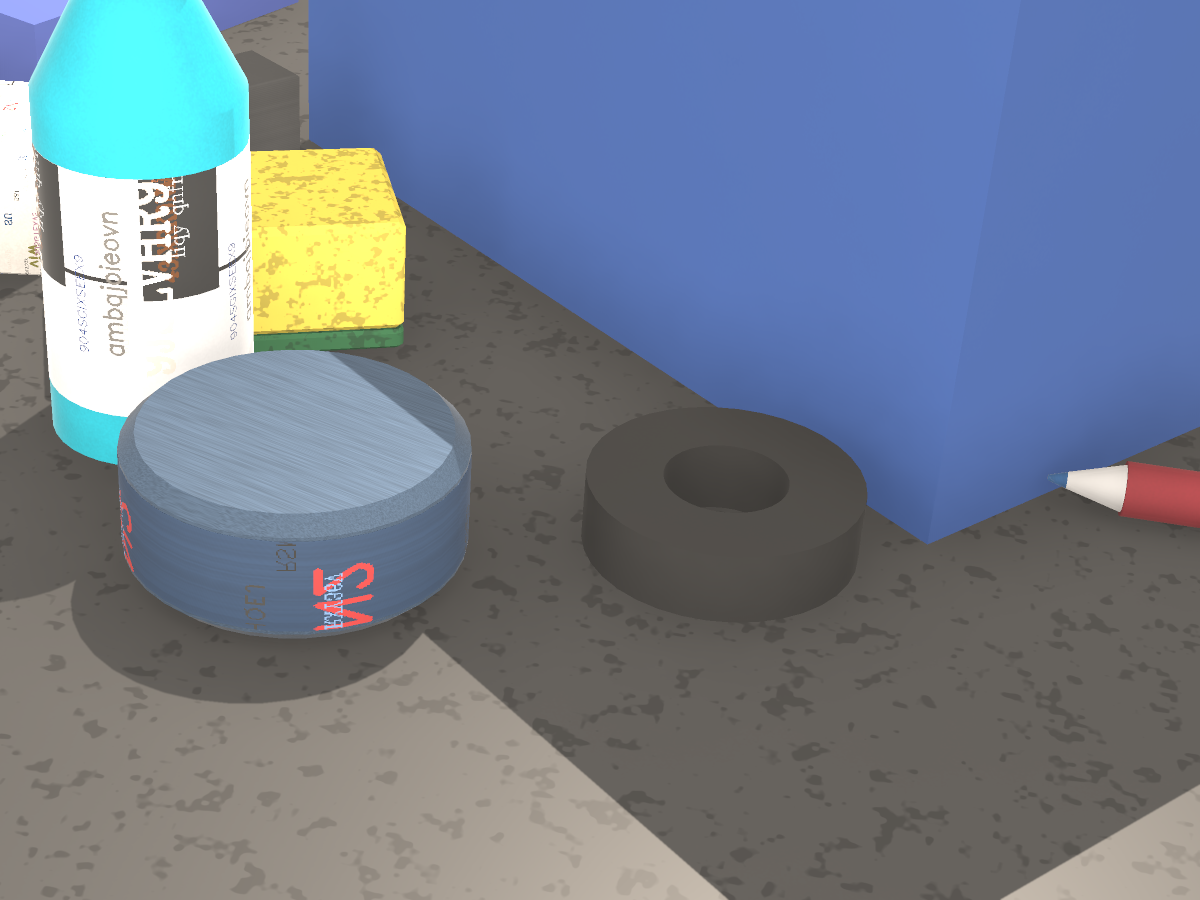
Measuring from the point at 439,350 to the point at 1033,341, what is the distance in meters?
0.177

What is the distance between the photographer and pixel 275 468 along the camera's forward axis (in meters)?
0.513

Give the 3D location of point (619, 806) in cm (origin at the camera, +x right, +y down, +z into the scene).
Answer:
(0.4, 7.7, 47.2)

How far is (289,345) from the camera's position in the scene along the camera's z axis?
63.0 cm

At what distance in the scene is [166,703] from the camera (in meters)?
0.492

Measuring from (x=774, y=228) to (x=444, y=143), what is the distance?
0.154m

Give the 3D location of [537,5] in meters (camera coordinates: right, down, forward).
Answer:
(-0.018, -0.129, 0.636)

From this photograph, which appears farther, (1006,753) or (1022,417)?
(1022,417)

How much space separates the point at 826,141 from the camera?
1.821 feet

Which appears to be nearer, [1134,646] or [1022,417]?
[1134,646]

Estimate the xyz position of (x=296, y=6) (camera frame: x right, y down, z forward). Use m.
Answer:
(-0.121, -0.176, 0.873)

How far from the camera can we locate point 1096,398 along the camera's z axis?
0.588 m

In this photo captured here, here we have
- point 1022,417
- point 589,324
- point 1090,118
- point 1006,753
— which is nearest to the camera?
point 1006,753

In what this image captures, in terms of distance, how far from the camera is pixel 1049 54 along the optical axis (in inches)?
19.98

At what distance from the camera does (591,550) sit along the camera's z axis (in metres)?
0.549

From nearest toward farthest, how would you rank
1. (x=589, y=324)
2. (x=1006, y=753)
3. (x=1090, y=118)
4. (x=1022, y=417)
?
(x=1006, y=753), (x=1090, y=118), (x=1022, y=417), (x=589, y=324)

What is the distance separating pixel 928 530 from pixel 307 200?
20.2 cm

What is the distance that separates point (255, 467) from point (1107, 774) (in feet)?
0.680

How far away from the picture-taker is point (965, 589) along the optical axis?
0.551 m

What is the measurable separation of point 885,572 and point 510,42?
205mm

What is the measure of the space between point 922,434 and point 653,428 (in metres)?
0.070

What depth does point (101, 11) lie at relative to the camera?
0.524 m
